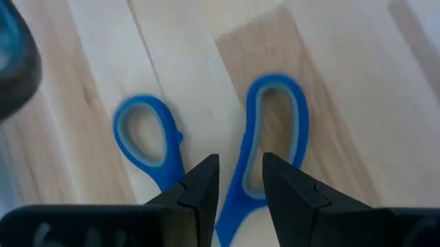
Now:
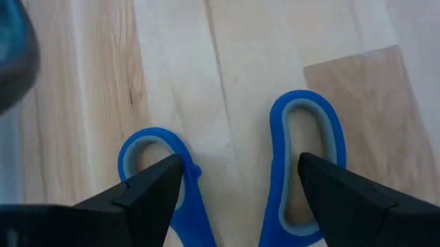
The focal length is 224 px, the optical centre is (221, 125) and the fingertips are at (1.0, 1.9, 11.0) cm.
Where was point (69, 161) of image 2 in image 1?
[50, 162]
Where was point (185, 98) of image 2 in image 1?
[125, 83]
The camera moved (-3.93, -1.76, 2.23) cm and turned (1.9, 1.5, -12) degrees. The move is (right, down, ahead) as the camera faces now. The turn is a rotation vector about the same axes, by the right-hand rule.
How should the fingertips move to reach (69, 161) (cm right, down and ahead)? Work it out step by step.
Match in image 1: (50, 162)
Lens distortion: small
Without the rotation = (50, 162) rotated by (-1.9, -1.5, 12) degrees = (35, 132)
Shift in x = 35 - 69 = -34 px
Pixels from centre = 35 - 221 = -186 px
Depth = (focal length × move right - pixels from centre × move ahead) / shift = (224 × (-3.93) - (-186) × 2.23) / (-34) = (-880.32 - (-414.78)) / (-34) = -465.54 / (-34) = 13.7 cm
Right of the camera ≈ -9.5 cm
Down from the camera ≈ 2.2 cm
Offset = (right, down, depth) - fingertips = (-9.5, 2.2, 13.7) - (1.0, 1.9, 11.0) = (-10.5, 0.3, 2.7) cm
Is that point where the fingertips would close? no
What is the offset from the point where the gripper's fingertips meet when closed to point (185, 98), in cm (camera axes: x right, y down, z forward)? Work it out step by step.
Match in image 1: (125, 83)
Lens distortion: small
Without the rotation = (125, 83) rotated by (-1.9, -1.5, 12) degrees = (129, 70)
Shift in x = 129 - 185 = -56 px
Pixels from centre = 129 - 221 = -92 px
Depth = (focal length × move right - pixels from centre × move ahead) / shift = (224 × (-3.93) - (-92) × 2.23) / (-56) = (-880.32 - (-205.16)) / (-56) = -675.16 / (-56) = 12.1 cm
Right of the camera = (x - centre x) × depth / focal length = (185 - 221) × 12.1 / 224 = -1.9 cm
Down from the camera = (y - centre y) × depth / focal length = (98 - 125) × 12.1 / 224 = -1.5 cm
Offset = (right, down, depth) - fingertips = (-1.9, -1.5, 12.1) - (1.0, 1.9, 11.0) = (-2.9, -3.4, 1.1) cm
Is that point where the fingertips would close? no
